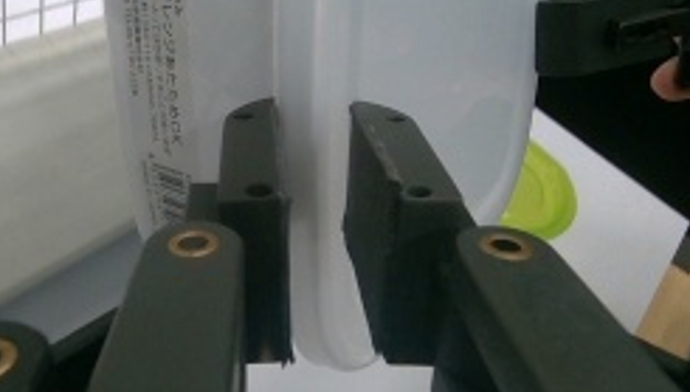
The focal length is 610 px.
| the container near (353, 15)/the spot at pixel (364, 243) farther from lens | The container near (353, 15) |
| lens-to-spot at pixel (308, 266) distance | 5.2 inches |
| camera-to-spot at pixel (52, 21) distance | 15.9 inches |
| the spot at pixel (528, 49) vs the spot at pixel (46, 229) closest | The spot at pixel (528, 49) |
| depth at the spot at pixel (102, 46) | 15.2 inches |
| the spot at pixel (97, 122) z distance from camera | 13.4 inches |
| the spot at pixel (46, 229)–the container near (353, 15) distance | 8.9 inches |
